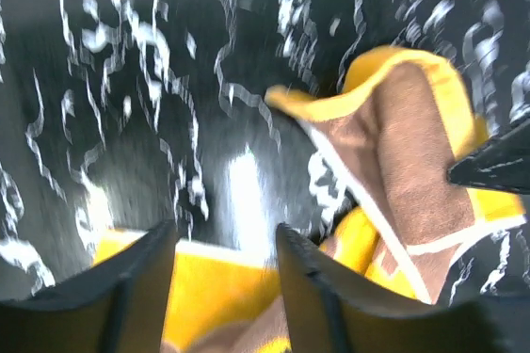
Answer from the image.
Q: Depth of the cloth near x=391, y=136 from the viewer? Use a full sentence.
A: From the viewpoint of this photo, the cloth near x=391, y=136 is 23.5 centimeters away.
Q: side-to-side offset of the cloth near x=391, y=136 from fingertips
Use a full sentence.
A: The lateral move that lines the hand up with the cloth near x=391, y=136 is 10.5 centimeters to the right.
